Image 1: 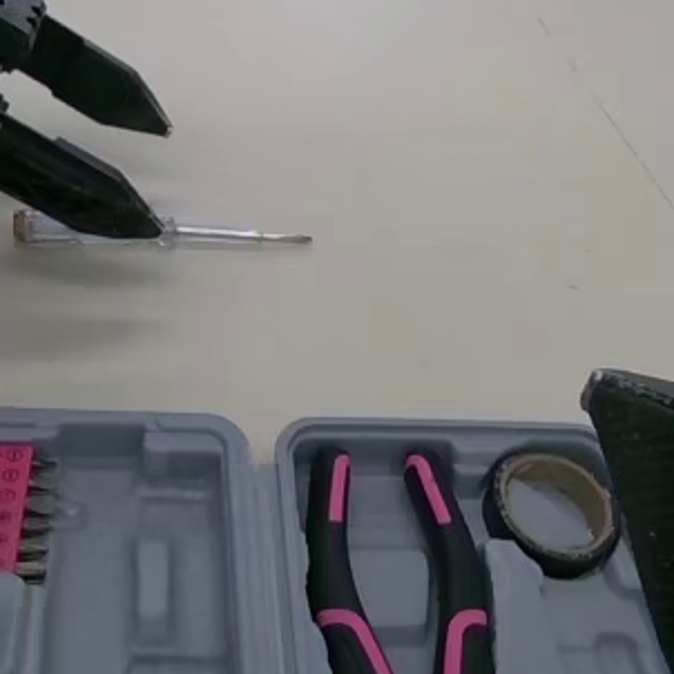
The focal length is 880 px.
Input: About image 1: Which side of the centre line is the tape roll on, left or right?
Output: right
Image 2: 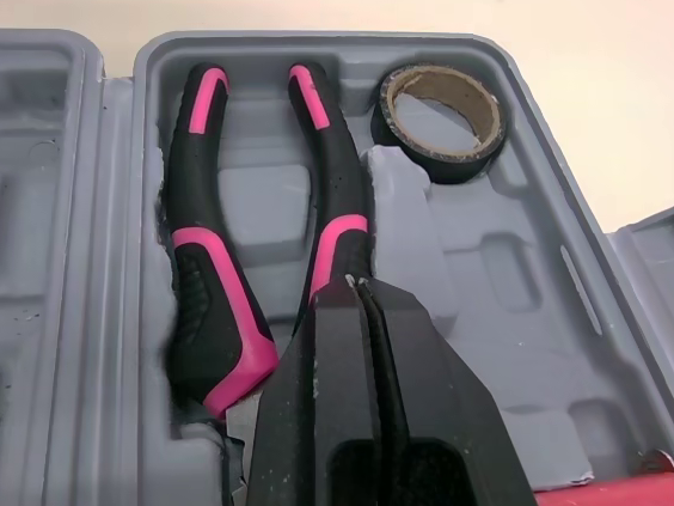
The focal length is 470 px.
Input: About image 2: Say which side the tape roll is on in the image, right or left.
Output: right
